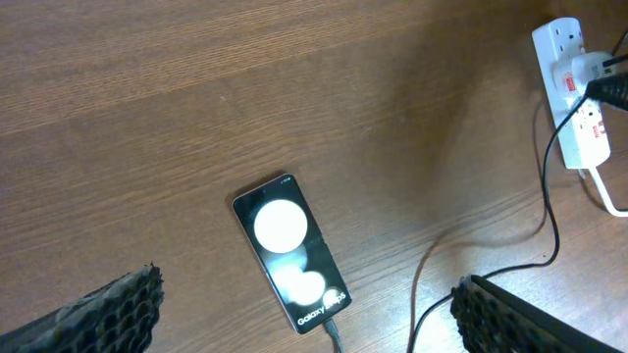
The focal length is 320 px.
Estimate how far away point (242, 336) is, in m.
0.331
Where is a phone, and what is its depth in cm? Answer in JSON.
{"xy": [271, 209], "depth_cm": 33.2}
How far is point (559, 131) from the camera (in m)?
0.447
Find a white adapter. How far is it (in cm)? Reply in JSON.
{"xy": [570, 65], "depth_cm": 39.7}
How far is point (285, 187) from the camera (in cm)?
33.7
